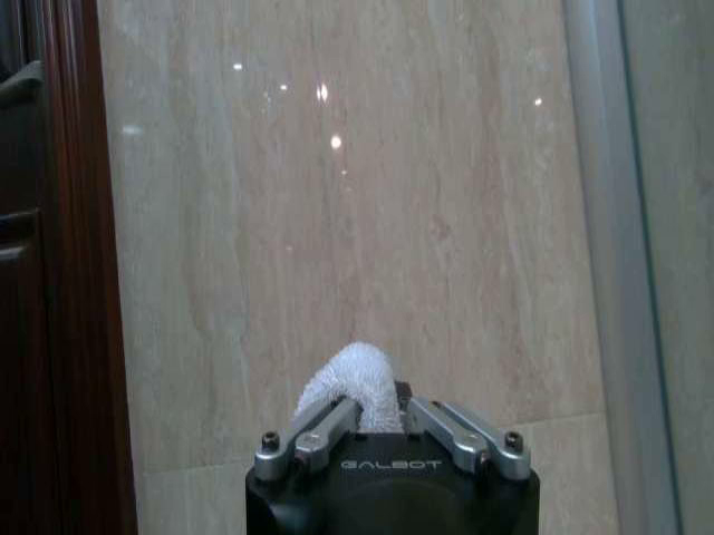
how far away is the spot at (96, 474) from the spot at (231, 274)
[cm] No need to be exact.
About 21 centimetres.
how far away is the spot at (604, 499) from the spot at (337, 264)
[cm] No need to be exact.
About 31 centimetres.
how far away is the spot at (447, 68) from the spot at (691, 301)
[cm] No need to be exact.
About 28 centimetres.
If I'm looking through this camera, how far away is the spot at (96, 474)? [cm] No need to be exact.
About 38 centimetres.
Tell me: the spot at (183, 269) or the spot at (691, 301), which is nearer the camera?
The spot at (691, 301).
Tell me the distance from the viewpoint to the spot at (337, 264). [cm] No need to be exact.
About 38 centimetres.
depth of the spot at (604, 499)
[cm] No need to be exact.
About 35 centimetres.
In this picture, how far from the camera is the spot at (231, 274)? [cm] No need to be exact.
About 39 centimetres.
